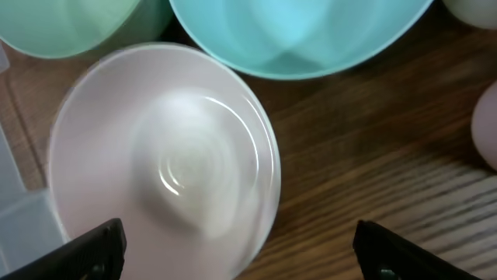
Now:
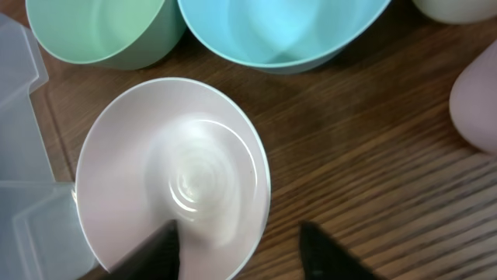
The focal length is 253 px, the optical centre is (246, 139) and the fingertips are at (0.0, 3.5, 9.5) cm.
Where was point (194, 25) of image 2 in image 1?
[184, 16]
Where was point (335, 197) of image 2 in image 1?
[339, 215]
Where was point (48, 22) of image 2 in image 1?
out of view
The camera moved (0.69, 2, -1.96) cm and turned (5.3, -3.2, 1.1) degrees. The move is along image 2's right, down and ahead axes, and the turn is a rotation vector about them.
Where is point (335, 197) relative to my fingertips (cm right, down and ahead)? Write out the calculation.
In image 1: (339, 215)
Lens distortion: small
Without the rotation = (339, 215) rotated by (-5.3, 3.2, -1.1) degrees = (361, 241)
Disparity in y = 241 − 197 = 44 px
Pixels from centre = 241 − 139 = 102 px
Depth = (focal length × move down − pixels from centre × move ahead) / disparity = (253 × 2 − 102 × (-1.96)) / 44 = (506 − (-199.92)) / 44 = 705.92 / 44 = 16.0 cm
Right of the camera = (x − centre x) × depth / focal length = (335 − 246) × 16.0 / 253 = 5.6 cm
Down from the camera = (y − centre y) × depth / focal length = (197 − 139) × 16.0 / 253 = 3.7 cm
Offset = (right, down, depth) − fingertips = (5.6, 3.7, 16.0) − (0.0, 3.5, 9.5) = (5.6, 0.2, 6.5) cm
Between the fingers? no
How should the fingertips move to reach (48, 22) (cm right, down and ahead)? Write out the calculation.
In image 1: out of view, so can't triangulate
Depth ≈ 18.0 cm
Right of the camera ≈ -14.3 cm
Down from the camera ≈ -8.4 cm
Offset = (right, down, depth) − fingertips = (-14.3, -8.4, 18.0) − (0.0, 3.5, 9.5) = (-14.3, -11.9, 8.5) cm
Between the fingers? no
